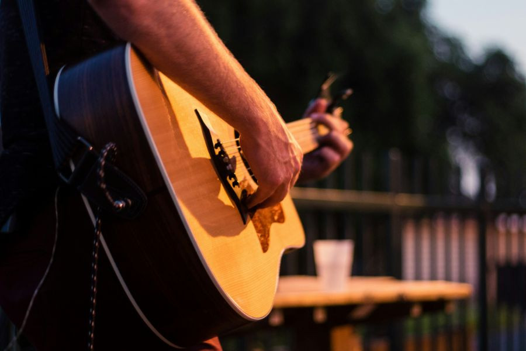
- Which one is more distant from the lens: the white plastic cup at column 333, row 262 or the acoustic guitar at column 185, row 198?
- I'd go with the white plastic cup.
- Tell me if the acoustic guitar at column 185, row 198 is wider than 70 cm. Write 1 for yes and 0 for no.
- 0
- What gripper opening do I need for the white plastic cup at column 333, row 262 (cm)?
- I'd estimate 8.4 cm.
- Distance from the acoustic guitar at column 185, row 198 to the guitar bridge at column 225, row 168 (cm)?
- Somewhere around 12.8 cm.
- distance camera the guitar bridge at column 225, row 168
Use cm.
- Roughly 129.1 cm from the viewpoint.
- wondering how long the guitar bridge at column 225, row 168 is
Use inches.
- It's about 6.6 in long.
